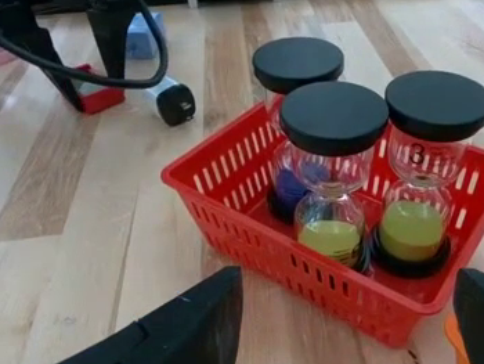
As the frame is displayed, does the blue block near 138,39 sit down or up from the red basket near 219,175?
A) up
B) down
A)
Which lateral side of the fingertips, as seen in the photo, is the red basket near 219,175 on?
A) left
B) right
A)
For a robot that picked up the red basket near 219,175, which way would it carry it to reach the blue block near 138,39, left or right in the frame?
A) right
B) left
B)
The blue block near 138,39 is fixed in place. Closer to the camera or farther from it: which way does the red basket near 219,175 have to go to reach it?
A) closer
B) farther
B)
